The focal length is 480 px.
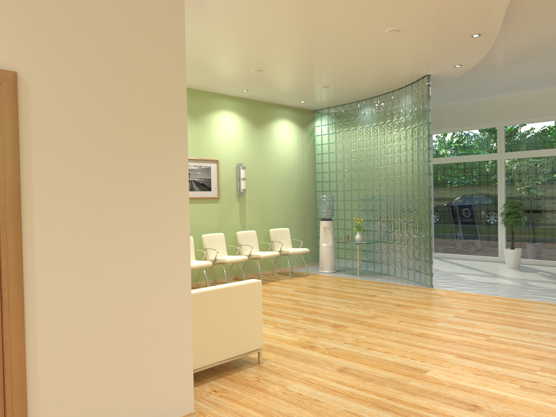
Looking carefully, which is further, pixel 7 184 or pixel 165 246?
pixel 165 246

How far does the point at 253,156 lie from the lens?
30.1 feet

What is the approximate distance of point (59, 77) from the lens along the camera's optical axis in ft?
8.51

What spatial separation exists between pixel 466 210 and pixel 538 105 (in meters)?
2.63

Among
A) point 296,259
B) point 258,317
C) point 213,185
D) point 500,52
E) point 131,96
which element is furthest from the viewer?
point 296,259

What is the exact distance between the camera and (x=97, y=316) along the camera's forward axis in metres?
2.74

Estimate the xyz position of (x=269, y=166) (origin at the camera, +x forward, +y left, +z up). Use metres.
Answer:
(9.46, 0.18, 0.82)

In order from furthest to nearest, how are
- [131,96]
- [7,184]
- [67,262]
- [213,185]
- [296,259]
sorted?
[296,259]
[213,185]
[131,96]
[67,262]
[7,184]

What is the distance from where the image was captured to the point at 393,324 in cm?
546

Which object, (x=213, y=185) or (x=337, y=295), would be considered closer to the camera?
(x=337, y=295)

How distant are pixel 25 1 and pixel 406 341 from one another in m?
4.25

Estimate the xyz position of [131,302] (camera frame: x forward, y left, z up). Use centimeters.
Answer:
(289, 88, -56)

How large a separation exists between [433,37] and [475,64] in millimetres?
1573

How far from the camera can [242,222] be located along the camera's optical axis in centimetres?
896

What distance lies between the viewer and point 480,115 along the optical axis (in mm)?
10431

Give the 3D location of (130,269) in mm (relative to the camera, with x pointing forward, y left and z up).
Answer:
(2886, 887, -363)

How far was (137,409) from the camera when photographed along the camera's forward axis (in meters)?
2.92

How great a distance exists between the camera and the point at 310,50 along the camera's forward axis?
6166 millimetres

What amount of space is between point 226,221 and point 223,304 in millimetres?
4798

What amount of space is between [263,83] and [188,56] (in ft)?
6.01

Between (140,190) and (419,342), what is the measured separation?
323 centimetres

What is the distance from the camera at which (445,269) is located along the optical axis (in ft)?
31.3

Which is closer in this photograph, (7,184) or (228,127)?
(7,184)
